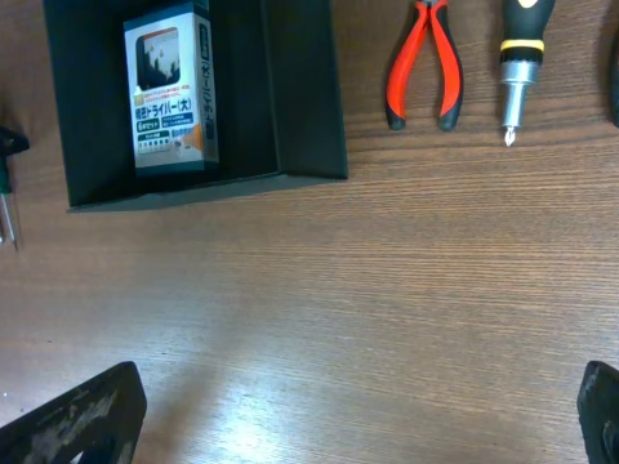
**Question:** Does the right half of the photo contain less or more of the box seen at (168, 44) than the left half?
**Answer:** less

**Question:** Dragging the box seen at (168, 44) to the right in the image: away from the centre or toward the centre?
**Answer:** toward the centre

